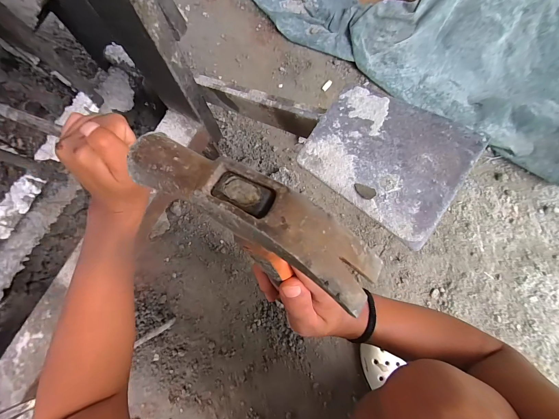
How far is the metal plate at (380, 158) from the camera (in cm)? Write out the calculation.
Opposite edges: (320, 118), (452, 201)
Actual size ≈ 15.7 cm
Size in pixels = sqrt((452 - 320)^2 + (201 - 118)^2) = 156 px
Focal length ≈ 270 px
Depth = focal length * actual size / size in pixels = 270 * 15.7 / 156 = 27.2 cm
